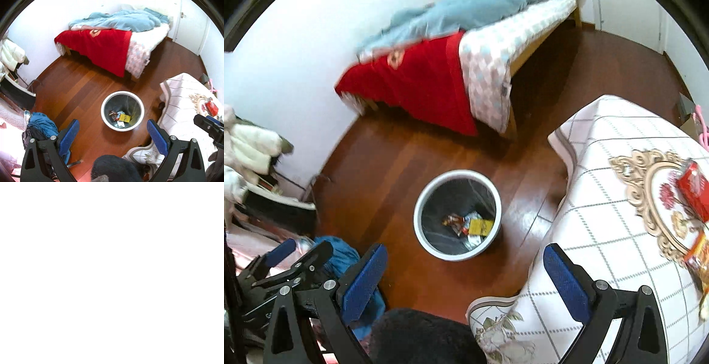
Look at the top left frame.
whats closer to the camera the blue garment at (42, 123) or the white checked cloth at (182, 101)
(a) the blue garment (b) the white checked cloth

b

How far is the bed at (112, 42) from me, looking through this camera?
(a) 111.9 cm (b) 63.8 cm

b

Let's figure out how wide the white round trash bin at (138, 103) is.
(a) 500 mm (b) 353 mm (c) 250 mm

c

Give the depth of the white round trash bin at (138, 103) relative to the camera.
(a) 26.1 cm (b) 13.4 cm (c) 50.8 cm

c

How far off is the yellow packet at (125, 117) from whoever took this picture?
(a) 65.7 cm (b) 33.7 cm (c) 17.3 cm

a

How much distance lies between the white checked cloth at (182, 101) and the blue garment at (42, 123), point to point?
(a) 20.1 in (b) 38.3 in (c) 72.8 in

b

